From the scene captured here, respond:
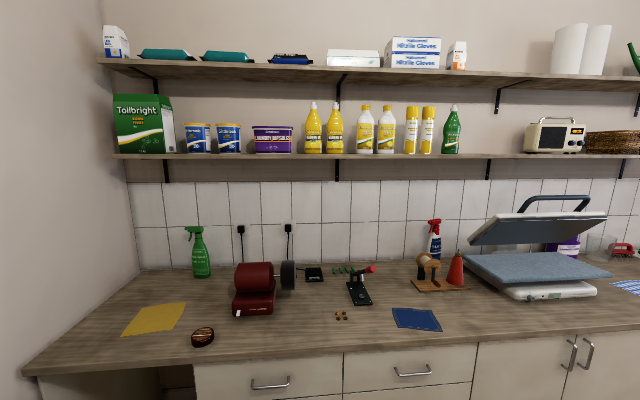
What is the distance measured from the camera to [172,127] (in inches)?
43.15

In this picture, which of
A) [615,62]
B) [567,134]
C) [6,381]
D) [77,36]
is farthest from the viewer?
[615,62]

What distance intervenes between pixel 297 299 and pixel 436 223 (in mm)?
844

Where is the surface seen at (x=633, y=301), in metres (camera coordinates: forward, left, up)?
(1.072, -1.357, -0.439)

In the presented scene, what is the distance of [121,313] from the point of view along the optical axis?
98.4 cm

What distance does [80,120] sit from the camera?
983mm

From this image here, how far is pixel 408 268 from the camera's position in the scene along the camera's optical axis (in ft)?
4.472

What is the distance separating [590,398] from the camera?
1.017m

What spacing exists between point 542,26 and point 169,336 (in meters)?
2.212

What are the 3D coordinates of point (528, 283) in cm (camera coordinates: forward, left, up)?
(111.9, -94.2, -37.7)

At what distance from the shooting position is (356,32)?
47.47 inches

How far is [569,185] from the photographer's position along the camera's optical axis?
4.857 feet

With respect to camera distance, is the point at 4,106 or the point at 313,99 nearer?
the point at 4,106

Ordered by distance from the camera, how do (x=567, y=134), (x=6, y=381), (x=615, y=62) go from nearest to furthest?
(x=6, y=381) → (x=567, y=134) → (x=615, y=62)

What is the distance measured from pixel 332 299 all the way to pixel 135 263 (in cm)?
105.3

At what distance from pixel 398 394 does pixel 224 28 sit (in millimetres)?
1698

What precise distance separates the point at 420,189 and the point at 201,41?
1328mm

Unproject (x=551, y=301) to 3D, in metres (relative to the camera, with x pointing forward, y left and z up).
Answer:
(1.071, -1.000, -0.439)

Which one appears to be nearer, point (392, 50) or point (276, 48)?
point (392, 50)

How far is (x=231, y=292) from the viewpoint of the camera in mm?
1130

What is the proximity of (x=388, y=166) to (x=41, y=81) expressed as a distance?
1.428m

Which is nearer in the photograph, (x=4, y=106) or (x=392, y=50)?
(x=4, y=106)

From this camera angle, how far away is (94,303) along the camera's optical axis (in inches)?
40.76
